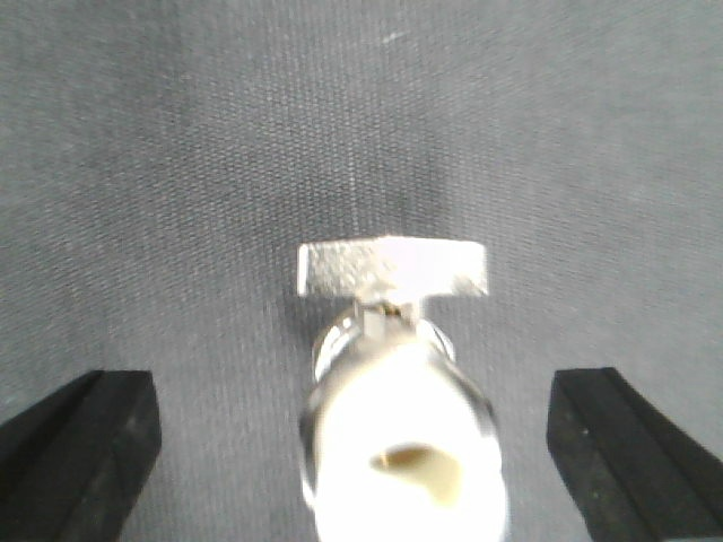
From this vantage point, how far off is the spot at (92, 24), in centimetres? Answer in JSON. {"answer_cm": 16.1}
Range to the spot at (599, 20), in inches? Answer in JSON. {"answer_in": 6.6}
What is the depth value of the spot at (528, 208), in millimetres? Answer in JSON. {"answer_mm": 171}
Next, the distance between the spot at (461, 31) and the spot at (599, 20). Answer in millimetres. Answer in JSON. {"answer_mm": 42}
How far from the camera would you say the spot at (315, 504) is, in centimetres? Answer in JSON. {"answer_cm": 10.2}
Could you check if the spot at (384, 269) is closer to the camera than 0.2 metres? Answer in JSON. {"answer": true}
